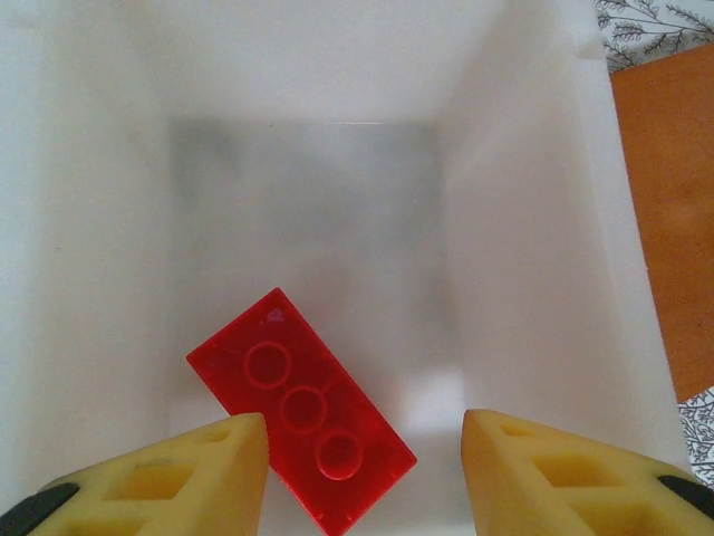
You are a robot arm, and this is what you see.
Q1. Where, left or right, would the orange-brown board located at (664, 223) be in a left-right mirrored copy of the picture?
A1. left

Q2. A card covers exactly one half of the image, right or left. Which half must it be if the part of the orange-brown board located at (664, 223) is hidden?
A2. right

